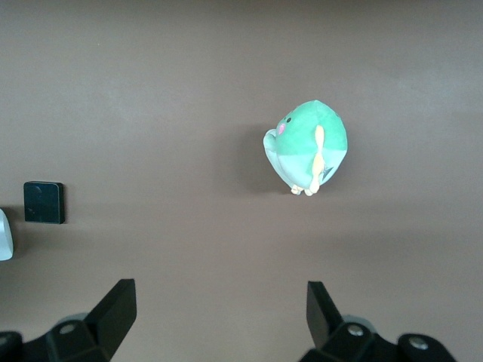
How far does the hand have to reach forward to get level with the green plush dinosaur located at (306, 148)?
Around 9.6 inches to go.
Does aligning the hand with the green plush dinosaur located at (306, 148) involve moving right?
Yes.
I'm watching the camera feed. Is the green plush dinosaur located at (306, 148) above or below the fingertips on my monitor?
The green plush dinosaur located at (306, 148) appears above the fingertips in the image.
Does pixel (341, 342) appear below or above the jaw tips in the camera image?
Pixel (341, 342) appears below the jaw tips in the camera image.
